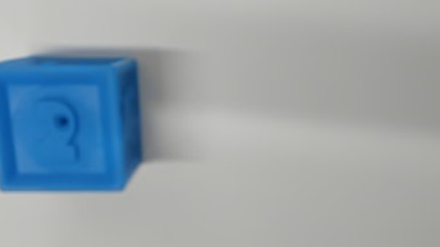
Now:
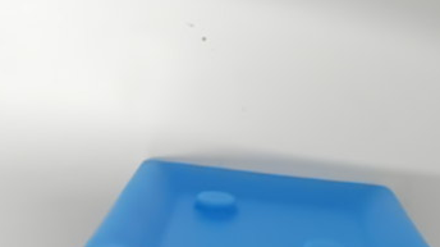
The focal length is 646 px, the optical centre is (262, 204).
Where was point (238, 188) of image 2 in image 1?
[63, 61]
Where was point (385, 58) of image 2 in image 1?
[121, 1]
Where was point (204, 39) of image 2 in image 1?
[43, 1]
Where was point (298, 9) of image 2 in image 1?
out of view
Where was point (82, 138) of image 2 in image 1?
out of view
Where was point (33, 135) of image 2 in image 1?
out of view
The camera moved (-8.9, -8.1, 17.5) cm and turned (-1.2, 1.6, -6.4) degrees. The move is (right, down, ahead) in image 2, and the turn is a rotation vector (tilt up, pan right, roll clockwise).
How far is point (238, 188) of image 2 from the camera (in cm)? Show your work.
Same point in image 1: (63, 61)
Lens distortion: small
Without the rotation = (63, 61) rotated by (1.2, -1.6, 6.4) degrees = (60, 23)
Parallax in x = 60 - 238 = -178 px
Pixels from centre = 60 - 262 = -202 px
Depth = (focal length * move right - pixels from centre * move ahead) / parallax = (646 * (-8.9) - (-202) * 17.5) / (-178) = (-5749.4 - (-3535)) / (-178) = -2214.4 / (-178) = 12.4 cm
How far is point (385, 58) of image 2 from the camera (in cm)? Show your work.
Same point in image 1: (121, 1)
Lens distortion: small
Without the rotation = (121, 1) rotated by (1.2, -1.6, 6.4) degrees = (126, -31)
Parallax in x = 126 - 385 = -259 px
Pixels from centre = 126 - 262 = -136 px
Depth = (focal length * move right - pixels from centre * move ahead) / parallax = (646 * (-8.9) - (-136) * 17.5) / (-259) = (-5749.4 - (-2380)) / (-259) = -3369.4 / (-259) = 13.0 cm
